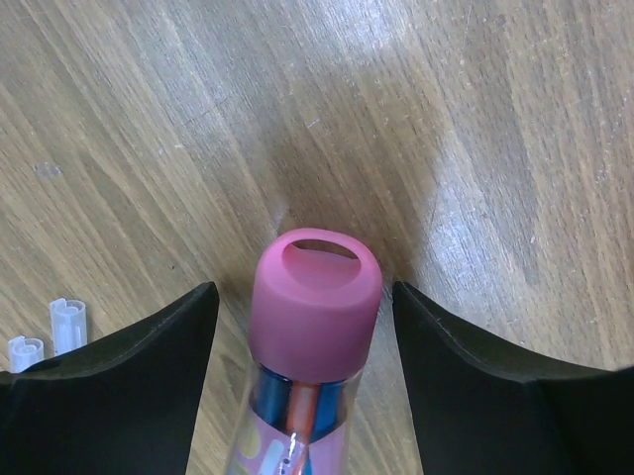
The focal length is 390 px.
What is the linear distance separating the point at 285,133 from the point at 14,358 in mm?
160

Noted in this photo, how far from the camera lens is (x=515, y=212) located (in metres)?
0.137

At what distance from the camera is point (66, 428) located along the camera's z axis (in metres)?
0.062

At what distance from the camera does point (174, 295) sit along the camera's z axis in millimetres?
162

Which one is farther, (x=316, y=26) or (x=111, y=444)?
(x=316, y=26)

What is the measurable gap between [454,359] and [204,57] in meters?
0.118

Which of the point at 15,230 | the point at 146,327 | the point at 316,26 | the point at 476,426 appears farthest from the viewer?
the point at 15,230

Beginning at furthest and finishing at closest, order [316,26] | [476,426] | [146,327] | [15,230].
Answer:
[15,230] > [316,26] > [146,327] > [476,426]

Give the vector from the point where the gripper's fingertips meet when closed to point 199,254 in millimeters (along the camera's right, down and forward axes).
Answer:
(-42, -14, 5)

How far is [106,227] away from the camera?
0.153m

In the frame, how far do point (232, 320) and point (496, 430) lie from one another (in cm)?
12.1

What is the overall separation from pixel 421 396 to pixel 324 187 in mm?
75

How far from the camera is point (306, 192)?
14.1 cm

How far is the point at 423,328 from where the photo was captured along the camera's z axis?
10.3 cm

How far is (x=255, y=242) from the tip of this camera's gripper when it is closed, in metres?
0.026

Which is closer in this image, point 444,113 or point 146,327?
point 146,327

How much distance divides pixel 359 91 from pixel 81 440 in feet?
0.383

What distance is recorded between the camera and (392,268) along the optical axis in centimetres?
14.9

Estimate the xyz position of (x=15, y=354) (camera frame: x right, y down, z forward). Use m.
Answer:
(-0.137, 0.052, 0.173)

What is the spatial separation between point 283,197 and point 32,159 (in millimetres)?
97

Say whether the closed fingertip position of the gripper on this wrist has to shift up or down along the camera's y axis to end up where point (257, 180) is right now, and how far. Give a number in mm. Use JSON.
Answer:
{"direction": "up", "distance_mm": 41}

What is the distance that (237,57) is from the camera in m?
0.127

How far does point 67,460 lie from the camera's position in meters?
0.065

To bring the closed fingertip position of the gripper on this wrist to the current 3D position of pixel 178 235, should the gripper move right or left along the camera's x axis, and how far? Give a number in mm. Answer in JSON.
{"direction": "left", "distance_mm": 49}

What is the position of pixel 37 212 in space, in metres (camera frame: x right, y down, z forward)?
(-0.113, -0.011, 0.153)

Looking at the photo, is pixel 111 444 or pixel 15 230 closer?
pixel 111 444

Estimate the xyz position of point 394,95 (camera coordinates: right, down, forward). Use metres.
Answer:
(0.025, -0.047, 0.127)
